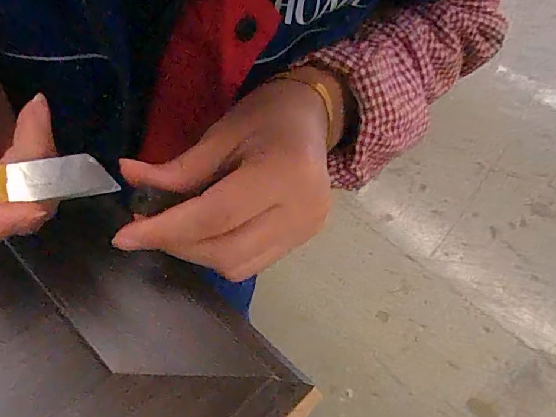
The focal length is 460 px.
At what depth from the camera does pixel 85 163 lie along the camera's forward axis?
18.1cm

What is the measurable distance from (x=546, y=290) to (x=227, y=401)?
1.79 metres

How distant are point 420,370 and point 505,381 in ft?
0.79

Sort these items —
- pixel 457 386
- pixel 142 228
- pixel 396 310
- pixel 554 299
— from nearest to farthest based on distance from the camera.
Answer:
pixel 142 228
pixel 457 386
pixel 396 310
pixel 554 299

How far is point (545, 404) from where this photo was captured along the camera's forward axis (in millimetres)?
1365

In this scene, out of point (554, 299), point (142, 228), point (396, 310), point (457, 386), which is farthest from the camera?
point (554, 299)

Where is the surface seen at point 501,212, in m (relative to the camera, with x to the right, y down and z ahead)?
(0.853, 0.019, 1.926)

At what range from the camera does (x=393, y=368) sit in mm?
1323

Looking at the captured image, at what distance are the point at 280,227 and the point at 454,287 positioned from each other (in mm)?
1555

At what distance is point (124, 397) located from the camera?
0.18 metres

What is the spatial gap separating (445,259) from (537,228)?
0.44 metres

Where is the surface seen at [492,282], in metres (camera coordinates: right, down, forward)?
(0.710, 0.250, 1.664)

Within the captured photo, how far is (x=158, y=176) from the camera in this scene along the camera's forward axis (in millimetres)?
194

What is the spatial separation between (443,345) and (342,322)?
0.29 metres

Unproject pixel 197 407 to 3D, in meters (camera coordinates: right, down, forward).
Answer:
(-0.033, 0.080, 0.180)

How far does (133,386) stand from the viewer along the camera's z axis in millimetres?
181

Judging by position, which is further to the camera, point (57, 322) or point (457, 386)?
point (457, 386)

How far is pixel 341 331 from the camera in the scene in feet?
4.51

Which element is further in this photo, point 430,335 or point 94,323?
point 430,335

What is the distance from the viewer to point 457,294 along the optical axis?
1.59 m

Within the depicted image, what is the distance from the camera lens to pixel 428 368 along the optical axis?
4.407 ft

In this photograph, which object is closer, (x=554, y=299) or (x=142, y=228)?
(x=142, y=228)

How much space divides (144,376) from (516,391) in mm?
1447
